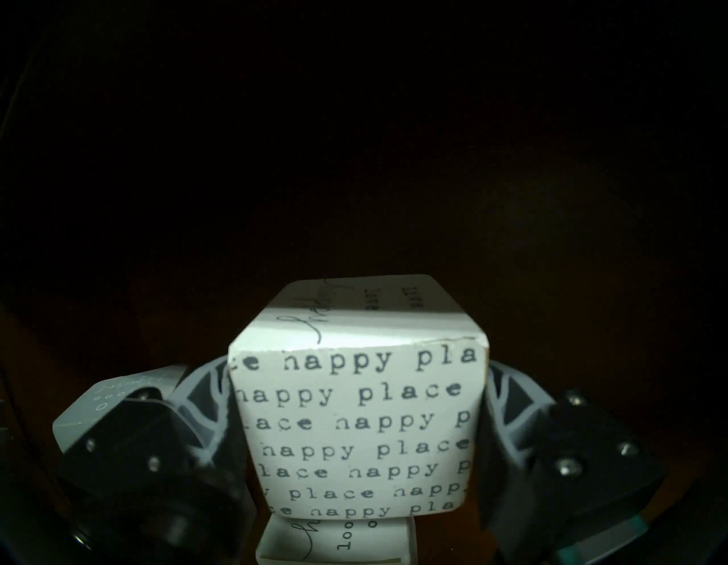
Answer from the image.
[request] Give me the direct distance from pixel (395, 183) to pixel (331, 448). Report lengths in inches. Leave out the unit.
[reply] 10.0
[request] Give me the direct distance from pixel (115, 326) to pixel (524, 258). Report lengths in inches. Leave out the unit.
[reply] 25.1
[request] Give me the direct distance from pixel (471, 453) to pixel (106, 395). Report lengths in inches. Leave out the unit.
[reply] 8.2
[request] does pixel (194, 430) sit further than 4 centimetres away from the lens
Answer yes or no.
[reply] yes
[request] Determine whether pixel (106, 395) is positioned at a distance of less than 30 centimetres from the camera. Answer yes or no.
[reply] yes
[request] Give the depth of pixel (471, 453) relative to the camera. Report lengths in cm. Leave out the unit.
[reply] 8.9
